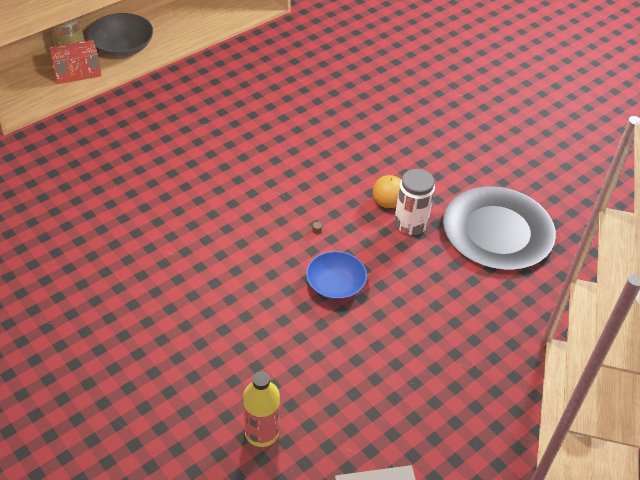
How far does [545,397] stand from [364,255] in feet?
1.637

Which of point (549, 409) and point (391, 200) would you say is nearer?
point (549, 409)

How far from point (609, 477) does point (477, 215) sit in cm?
67.8

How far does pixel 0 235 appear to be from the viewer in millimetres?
1966

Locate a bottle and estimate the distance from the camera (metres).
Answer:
(261, 410), 1.552 metres

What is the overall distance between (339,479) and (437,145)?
0.965 m

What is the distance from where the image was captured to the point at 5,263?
1913mm

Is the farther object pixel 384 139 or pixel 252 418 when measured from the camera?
pixel 384 139

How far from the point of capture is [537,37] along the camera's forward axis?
2547 millimetres

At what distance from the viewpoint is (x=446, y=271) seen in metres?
1.950

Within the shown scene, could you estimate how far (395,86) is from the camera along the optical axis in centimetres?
237.2

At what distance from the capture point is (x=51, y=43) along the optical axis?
238.9 centimetres

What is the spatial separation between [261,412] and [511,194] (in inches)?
34.71

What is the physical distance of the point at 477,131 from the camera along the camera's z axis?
7.429ft

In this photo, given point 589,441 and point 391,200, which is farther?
point 391,200

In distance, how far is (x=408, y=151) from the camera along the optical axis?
86.75 inches

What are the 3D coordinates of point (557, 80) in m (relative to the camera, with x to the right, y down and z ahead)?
(0.650, -0.437, 2.418)

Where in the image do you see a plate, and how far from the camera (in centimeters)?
[499,227], 203.9 centimeters

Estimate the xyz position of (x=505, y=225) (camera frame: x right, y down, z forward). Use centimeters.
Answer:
(42.9, -3.4, 204.4)
